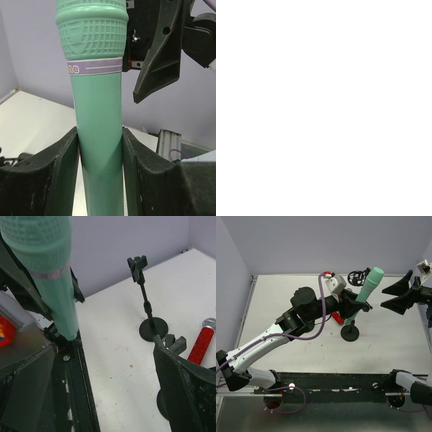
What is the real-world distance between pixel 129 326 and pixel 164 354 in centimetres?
61.4

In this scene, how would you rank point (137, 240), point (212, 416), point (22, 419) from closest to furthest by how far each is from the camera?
point (212, 416)
point (22, 419)
point (137, 240)

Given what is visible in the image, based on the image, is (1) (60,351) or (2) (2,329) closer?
(1) (60,351)

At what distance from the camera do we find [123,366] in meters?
0.63

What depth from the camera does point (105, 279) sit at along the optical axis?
967 mm

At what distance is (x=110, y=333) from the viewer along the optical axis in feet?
2.44

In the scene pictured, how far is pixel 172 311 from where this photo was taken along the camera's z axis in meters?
0.71

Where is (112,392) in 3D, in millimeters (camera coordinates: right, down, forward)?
(16, 225, 580)

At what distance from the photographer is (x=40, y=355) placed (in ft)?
0.39

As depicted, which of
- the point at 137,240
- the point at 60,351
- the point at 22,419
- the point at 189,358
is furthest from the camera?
the point at 137,240

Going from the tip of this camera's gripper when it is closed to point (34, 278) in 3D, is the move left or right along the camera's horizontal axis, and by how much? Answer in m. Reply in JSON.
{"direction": "left", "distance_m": 0.060}

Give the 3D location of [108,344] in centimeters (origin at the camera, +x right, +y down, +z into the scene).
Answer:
(0.1, 8.4, 71.0)

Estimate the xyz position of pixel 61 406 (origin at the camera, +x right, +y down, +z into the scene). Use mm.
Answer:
(-161, 284, 609)

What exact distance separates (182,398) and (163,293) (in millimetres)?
745

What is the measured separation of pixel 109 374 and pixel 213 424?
57.7 centimetres

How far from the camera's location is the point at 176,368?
9.7 cm

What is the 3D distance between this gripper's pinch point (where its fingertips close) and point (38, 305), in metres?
0.09

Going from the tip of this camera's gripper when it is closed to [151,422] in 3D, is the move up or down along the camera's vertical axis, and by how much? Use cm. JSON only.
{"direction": "down", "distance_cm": 25.6}

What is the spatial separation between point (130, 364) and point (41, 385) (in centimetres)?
52.7

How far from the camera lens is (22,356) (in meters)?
0.83

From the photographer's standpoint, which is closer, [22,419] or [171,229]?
[22,419]

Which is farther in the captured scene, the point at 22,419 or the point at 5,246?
the point at 5,246

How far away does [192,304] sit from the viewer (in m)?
0.69

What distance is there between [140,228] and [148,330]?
0.51 metres

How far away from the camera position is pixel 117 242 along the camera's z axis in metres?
0.85

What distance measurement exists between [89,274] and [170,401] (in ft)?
2.89

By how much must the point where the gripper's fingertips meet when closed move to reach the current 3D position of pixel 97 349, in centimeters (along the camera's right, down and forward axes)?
(-3.7, 8.2, 56.4)
